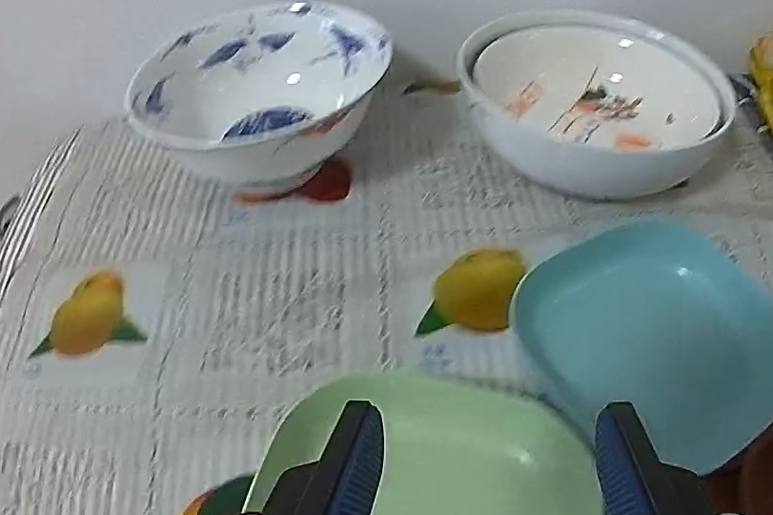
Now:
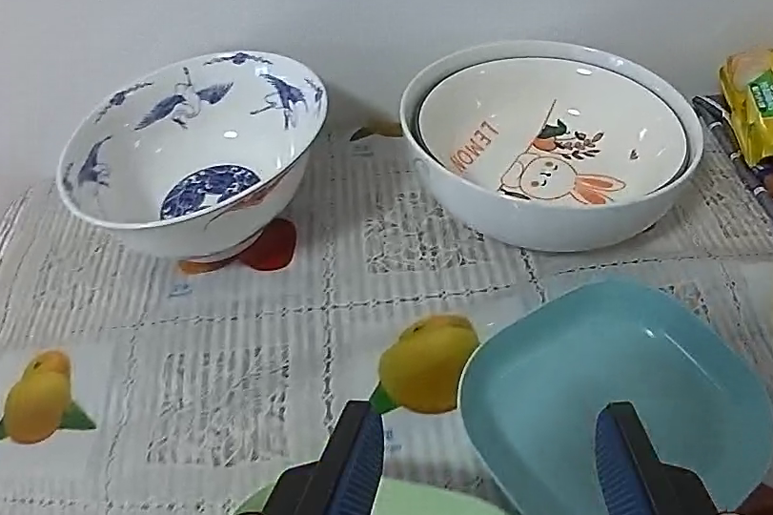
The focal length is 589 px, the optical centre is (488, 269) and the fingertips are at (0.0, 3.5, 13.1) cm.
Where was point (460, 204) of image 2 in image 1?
[511, 148]
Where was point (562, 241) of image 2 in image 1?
[605, 187]
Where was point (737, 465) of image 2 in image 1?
[764, 396]
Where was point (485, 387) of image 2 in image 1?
[532, 316]
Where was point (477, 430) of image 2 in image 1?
[524, 352]
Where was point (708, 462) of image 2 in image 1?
[736, 394]
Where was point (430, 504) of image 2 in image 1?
[481, 411]
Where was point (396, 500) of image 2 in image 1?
[445, 409]
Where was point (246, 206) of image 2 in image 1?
[312, 135]
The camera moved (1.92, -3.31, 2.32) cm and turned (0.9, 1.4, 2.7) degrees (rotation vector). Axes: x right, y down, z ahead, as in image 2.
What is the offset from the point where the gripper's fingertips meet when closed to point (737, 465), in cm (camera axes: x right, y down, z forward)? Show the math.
Same point in image 1: (764, 396)
Lens distortion: too large to triangulate
Depth by eye: about 26.0 cm
Right of the camera: about 12.3 cm
Down from the camera: about 9.7 cm
From the fingertips = (right, down, depth) - fingertips = (12.3, 9.7, 26.0) - (0.0, 3.5, 13.1) = (12.3, 6.2, 12.9) cm
Would the fingertips close on that exact spot? no
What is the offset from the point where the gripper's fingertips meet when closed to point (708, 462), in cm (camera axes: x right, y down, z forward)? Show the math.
Same point in image 1: (736, 394)
Lens distortion: too large to triangulate
Depth by eye: about 27.2 cm
Right of the camera: about 11.2 cm
Down from the camera: about 9.7 cm
From the fingertips = (right, down, depth) - fingertips = (11.2, 9.7, 27.2) - (0.0, 3.5, 13.1) = (11.2, 6.2, 14.1) cm
Would the fingertips close on that exact spot? no
